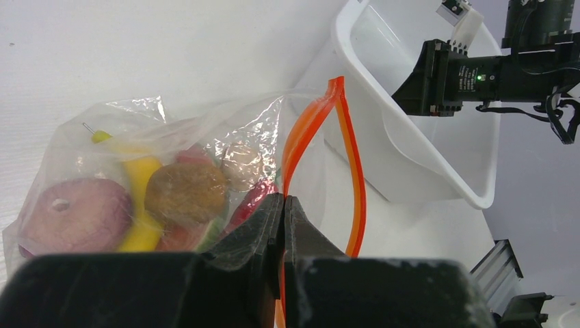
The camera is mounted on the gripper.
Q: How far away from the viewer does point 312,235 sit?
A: 9.3 centimeters
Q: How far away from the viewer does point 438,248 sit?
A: 54.3 centimeters
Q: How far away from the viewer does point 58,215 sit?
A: 21.3 centimeters
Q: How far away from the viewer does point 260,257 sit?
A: 7.3 centimeters
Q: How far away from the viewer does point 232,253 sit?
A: 7.8 centimeters
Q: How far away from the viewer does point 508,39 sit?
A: 33.0 centimeters
